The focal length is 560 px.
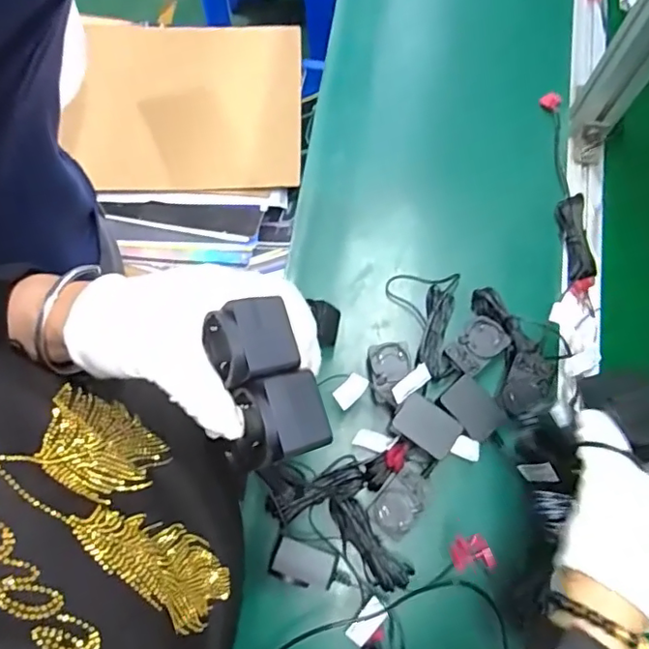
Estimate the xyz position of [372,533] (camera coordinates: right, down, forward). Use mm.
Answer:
(45, 195, 520)

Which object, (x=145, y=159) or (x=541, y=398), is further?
(x=145, y=159)

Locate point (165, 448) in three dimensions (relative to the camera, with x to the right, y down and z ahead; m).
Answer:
(-0.093, 0.073, 0.328)

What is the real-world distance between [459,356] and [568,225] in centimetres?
19.0

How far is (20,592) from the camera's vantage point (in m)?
0.187

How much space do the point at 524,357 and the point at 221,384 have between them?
1.155 ft

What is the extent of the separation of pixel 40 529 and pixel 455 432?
376mm

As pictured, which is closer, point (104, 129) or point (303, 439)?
point (303, 439)

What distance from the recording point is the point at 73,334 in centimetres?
27.8

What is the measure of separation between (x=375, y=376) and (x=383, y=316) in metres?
0.080

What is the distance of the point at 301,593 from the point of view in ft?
1.715

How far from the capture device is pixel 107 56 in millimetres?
931

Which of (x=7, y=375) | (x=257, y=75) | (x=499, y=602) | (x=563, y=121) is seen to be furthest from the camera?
(x=257, y=75)

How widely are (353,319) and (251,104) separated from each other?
18.99 inches

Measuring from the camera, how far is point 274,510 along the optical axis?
0.532m

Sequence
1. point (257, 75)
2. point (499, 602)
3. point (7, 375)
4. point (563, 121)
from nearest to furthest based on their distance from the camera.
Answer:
point (7, 375) → point (499, 602) → point (563, 121) → point (257, 75)

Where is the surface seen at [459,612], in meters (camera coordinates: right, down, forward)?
(0.120, 0.256, 0.494)

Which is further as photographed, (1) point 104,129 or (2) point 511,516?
(1) point 104,129

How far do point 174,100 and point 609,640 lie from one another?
91.2 cm

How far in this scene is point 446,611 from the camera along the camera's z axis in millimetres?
498

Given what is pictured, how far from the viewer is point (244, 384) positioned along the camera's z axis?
0.884ft

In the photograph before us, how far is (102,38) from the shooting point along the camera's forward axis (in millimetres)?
954

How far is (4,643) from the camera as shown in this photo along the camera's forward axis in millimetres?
173
